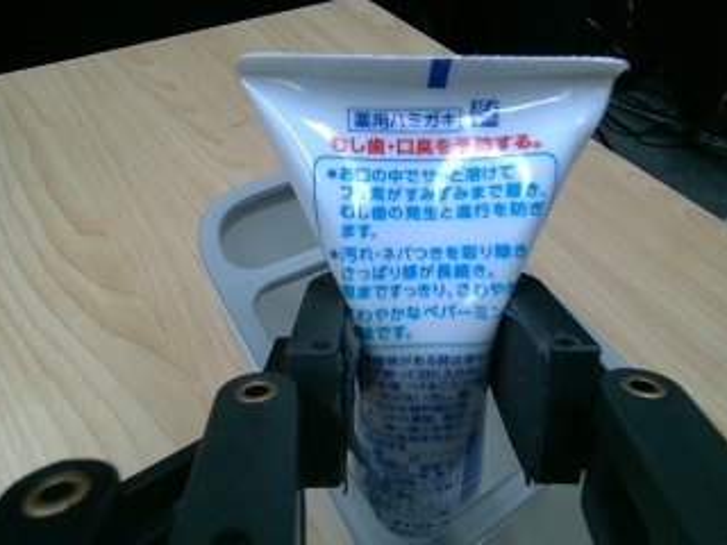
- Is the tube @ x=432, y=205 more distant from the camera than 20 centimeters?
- no
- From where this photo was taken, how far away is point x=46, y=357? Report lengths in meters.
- about 0.241 meters
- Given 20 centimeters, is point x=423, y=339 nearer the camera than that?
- yes
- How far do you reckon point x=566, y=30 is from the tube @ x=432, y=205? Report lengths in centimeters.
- about 168.5 centimeters
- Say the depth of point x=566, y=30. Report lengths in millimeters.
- about 1475 millimeters
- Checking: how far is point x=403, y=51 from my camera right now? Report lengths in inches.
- about 18.3 inches
